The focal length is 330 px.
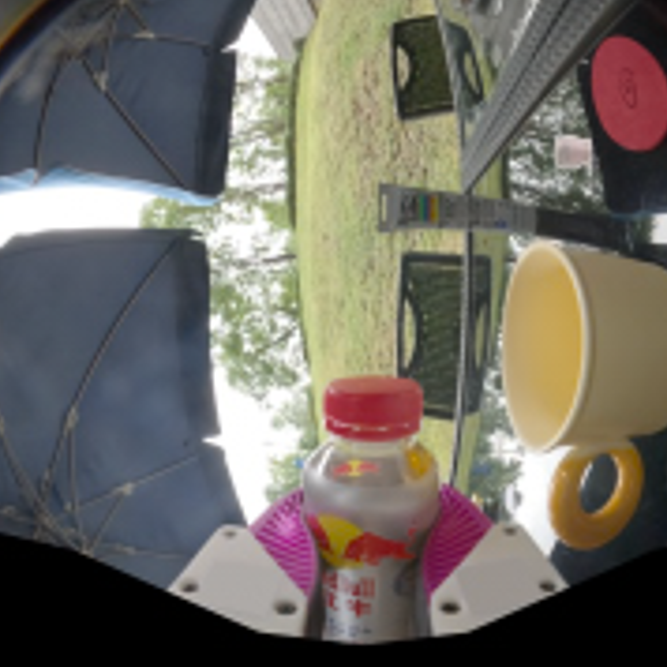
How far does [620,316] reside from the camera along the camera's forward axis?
0.08 meters

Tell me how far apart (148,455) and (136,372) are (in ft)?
1.58

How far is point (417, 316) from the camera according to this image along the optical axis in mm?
893

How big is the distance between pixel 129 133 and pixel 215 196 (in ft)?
2.32

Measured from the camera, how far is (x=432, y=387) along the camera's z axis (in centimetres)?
89.7

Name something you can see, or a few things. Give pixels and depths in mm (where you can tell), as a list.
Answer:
- red round disc (627,88)
- dark umbrella (91,290): 1218 mm
- dark bench (425,73): 687 mm

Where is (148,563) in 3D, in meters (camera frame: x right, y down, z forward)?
(-1.237, 1.424, 1.399)

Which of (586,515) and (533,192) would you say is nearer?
(586,515)

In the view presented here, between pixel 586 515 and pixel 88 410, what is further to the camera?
pixel 88 410

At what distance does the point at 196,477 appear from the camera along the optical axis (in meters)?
1.88

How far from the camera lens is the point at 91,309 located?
1.23m

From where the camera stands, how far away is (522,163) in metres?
0.28

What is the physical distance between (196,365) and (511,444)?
1.79m

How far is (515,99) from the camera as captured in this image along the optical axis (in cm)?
25.3

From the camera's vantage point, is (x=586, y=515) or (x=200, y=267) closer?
(x=586, y=515)

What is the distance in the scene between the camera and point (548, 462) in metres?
0.23

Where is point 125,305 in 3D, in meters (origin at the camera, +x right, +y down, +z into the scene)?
(-1.065, -0.153, 1.416)

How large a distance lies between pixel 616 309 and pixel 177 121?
213.1 centimetres
